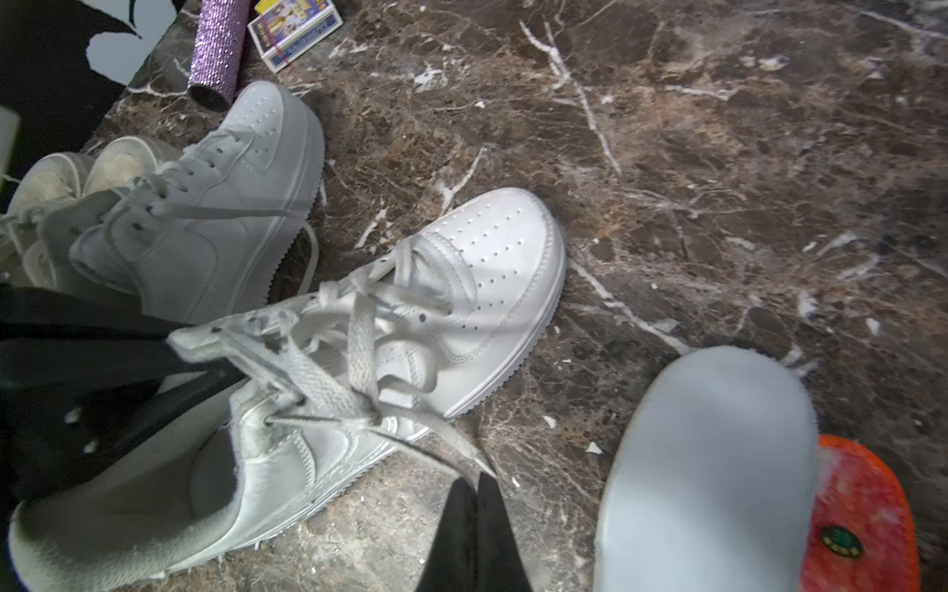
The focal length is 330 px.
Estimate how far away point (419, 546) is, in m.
0.205
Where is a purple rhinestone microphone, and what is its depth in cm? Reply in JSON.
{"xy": [222, 23], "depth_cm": 34.8}
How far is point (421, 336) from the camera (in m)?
0.169
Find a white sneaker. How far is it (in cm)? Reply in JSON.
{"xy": [192, 241], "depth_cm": 20.9}
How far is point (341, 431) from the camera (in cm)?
15.3
